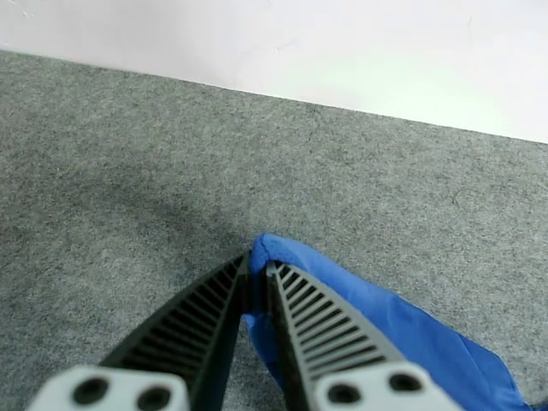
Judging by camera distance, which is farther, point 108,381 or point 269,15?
point 269,15

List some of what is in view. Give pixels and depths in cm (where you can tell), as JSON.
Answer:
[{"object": "white wall", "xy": [342, 42], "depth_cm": 36.6}, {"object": "blue shirt", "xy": [361, 306]}]

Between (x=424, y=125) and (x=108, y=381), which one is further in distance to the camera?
(x=424, y=125)

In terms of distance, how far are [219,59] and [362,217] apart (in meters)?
0.216

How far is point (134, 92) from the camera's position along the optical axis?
0.402m

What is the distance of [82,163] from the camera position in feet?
1.213

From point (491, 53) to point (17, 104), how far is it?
45.1 cm

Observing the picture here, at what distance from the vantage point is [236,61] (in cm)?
40.0

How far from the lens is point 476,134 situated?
41.6cm

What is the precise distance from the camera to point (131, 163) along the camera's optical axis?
0.375 meters

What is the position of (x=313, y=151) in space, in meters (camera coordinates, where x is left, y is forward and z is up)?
(-0.048, 0.396, 0.051)

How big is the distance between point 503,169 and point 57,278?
1.443ft

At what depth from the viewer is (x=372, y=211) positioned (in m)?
0.376

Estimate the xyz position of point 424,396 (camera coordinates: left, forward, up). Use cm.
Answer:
(-2.8, 7.0, -3.5)

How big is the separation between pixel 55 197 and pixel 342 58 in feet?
0.981

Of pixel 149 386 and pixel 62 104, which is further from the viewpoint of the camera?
pixel 62 104

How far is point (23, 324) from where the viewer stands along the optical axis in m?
0.317

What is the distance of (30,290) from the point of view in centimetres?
32.6
